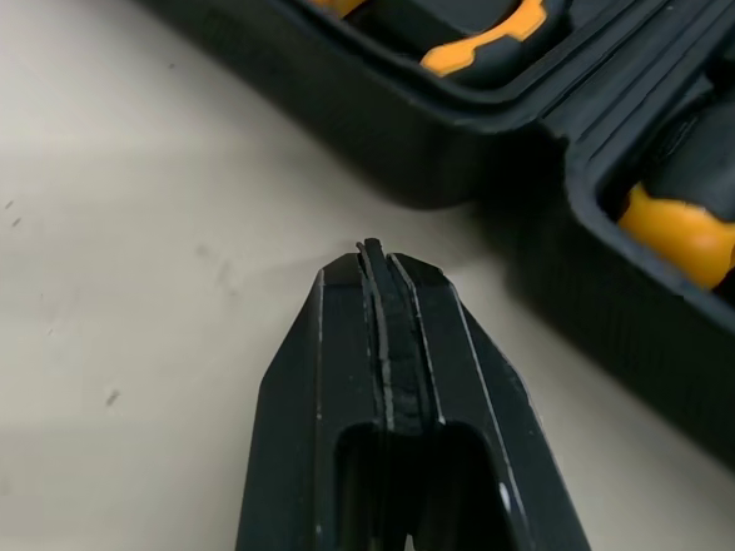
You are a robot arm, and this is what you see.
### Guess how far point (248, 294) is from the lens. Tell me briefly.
About 9.8 cm.

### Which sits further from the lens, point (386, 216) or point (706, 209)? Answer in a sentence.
It would be point (386, 216).

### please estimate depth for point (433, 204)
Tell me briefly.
Estimated at 10.9 cm.

